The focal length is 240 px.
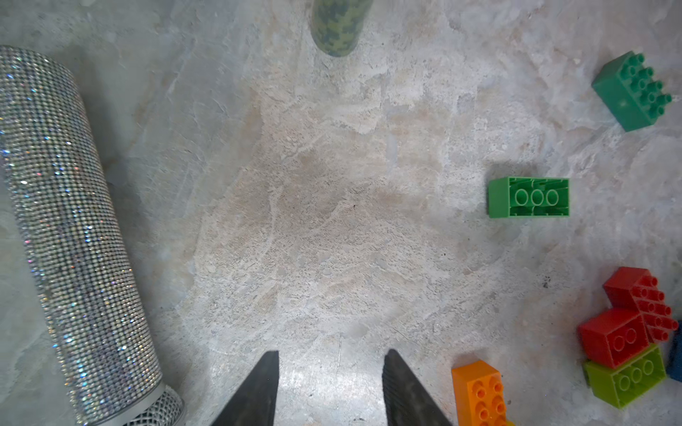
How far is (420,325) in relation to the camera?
198 millimetres

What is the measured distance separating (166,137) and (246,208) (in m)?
0.070

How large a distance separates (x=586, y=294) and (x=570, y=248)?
47 mm

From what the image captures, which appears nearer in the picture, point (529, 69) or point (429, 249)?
point (429, 249)

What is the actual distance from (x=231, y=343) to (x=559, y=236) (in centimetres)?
30.3

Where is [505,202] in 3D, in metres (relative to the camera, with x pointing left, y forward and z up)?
(-0.140, 0.191, 0.016)

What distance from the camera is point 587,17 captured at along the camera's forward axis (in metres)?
0.237

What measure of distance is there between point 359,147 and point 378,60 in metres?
0.070

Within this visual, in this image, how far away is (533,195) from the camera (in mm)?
203

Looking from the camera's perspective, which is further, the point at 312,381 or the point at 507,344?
the point at 507,344

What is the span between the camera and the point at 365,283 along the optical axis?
0.190 metres

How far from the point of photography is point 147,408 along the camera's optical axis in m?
0.128

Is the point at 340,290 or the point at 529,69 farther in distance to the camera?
the point at 529,69

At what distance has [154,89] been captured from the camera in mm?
164

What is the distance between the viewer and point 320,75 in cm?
18.6

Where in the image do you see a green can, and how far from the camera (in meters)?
(337,25), 0.160 meters

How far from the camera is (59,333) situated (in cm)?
12.0

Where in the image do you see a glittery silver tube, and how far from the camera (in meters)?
(65, 221), 0.124 meters

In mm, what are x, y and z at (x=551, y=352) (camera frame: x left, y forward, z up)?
(-208, 225, -115)
